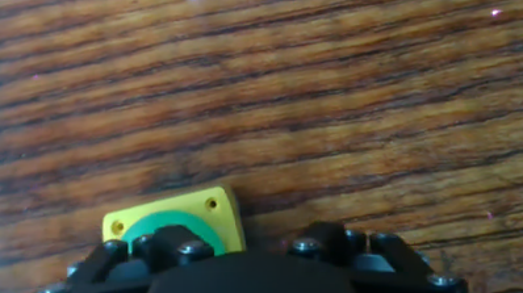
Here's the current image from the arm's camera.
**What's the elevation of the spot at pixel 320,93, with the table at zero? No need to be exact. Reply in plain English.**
The spot at pixel 320,93 is 0 centimeters above the table.

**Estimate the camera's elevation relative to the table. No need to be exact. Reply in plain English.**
The lens's height over the table is 40 centimeters.

